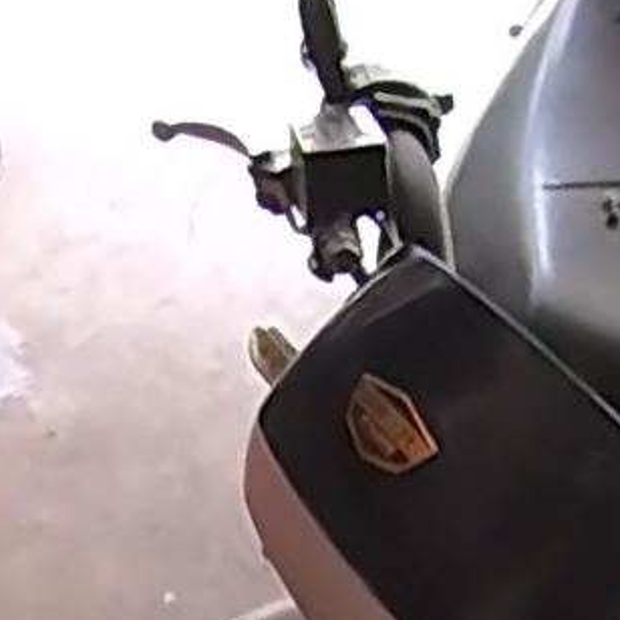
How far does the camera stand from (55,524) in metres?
1.690

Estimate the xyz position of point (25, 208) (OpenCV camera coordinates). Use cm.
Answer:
(-43.8, -15.6, 204.4)

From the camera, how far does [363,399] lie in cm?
47.8

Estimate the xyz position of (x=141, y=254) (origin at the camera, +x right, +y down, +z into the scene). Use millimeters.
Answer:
(-251, -83, 1995)

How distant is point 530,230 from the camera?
3.365ft

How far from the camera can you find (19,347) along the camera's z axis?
1794 millimetres

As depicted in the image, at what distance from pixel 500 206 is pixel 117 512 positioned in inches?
34.33

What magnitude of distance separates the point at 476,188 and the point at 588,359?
17.3 cm

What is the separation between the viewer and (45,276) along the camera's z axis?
1943 mm

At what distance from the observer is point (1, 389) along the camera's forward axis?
5.771 feet

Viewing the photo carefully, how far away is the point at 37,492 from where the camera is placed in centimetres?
169.2

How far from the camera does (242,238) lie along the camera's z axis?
2007 millimetres

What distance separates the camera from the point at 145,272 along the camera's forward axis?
6.468ft

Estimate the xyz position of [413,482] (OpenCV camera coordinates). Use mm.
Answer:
(38, 64, 512)

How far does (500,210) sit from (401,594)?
0.595 metres
